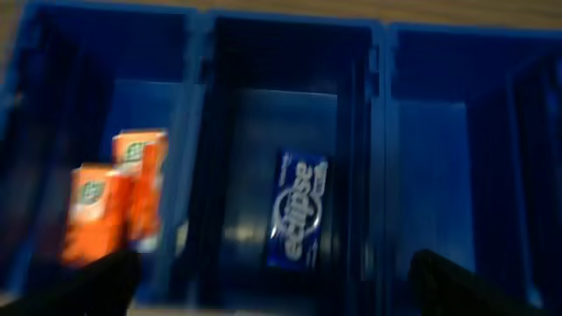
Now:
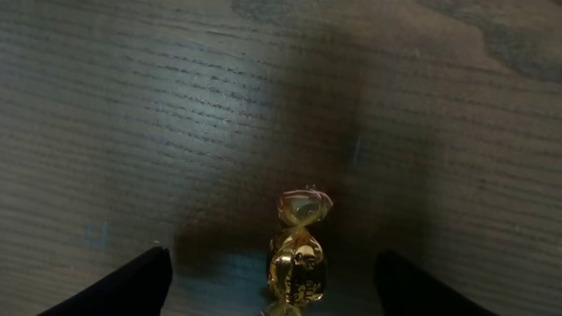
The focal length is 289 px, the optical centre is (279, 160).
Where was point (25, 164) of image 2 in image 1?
out of view
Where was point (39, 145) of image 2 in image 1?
out of view
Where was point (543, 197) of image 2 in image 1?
out of view
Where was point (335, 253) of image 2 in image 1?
out of view
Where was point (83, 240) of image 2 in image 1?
out of view
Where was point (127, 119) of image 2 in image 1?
out of view
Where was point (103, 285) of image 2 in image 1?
on the gripper
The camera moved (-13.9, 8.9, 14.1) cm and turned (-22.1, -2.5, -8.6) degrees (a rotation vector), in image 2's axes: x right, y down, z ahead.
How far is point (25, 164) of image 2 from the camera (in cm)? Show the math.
In image 1: out of view, so can't triangulate
Estimated depth ≈ 10.4 cm
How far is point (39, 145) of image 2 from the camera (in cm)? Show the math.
In image 1: out of view, so can't triangulate
Estimated depth ≈ 10.3 cm
